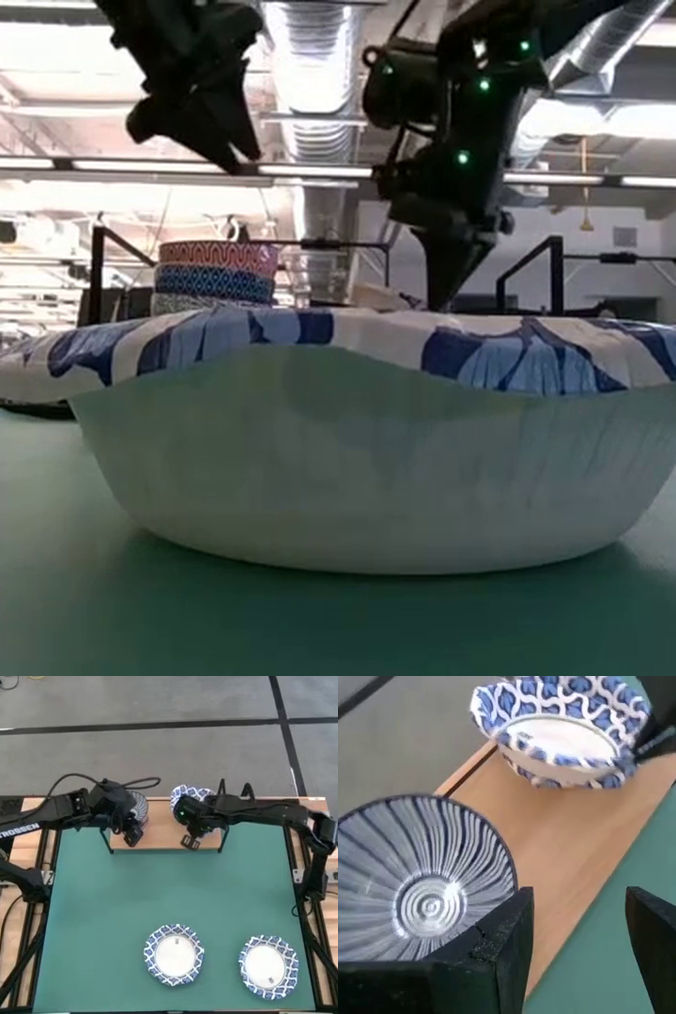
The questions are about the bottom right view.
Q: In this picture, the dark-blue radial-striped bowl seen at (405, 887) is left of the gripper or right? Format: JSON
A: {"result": "left"}
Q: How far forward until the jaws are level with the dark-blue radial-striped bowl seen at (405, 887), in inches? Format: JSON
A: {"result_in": 3.5}
